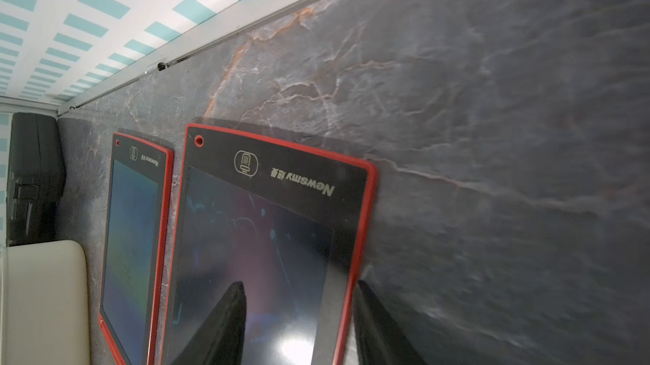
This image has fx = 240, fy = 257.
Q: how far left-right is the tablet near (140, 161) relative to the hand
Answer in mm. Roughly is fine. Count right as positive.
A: -153
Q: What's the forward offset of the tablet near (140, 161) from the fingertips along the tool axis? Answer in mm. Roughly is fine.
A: 141
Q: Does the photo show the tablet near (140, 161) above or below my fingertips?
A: above
